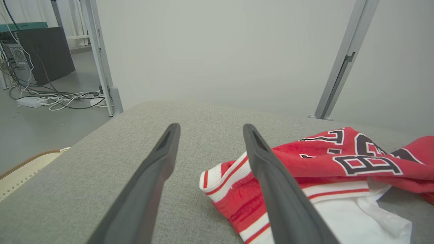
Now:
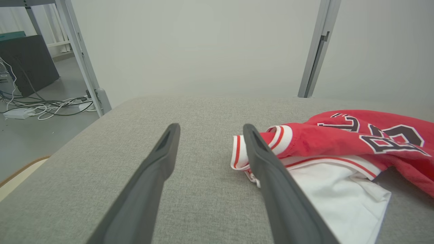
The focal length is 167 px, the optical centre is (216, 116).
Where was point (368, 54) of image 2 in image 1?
[394, 79]
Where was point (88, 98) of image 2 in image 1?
[100, 93]
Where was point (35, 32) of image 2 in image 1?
[57, 24]
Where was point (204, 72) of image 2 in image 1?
[219, 80]
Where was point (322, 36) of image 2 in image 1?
[347, 55]
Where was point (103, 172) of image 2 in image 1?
[111, 186]
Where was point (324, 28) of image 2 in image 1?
[350, 47]
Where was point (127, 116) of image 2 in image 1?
[140, 121]
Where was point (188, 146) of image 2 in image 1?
[203, 165]
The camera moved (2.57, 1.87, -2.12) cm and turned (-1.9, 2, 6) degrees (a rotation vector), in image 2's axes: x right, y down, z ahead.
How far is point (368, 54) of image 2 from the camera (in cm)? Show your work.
Match in image 1: (394, 79)
Lens distortion: too large to triangulate
Estimated depth ≈ 61.9 cm
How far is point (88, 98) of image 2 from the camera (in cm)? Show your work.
Match in image 1: (100, 93)
Lens distortion: small
Without the rotation = (100, 93) rotated by (1.9, -2, -6) degrees = (89, 100)
Parallax in y = 100 - 98 = 2 px, too small to triangulate
Estimated depth ≈ 130.1 cm
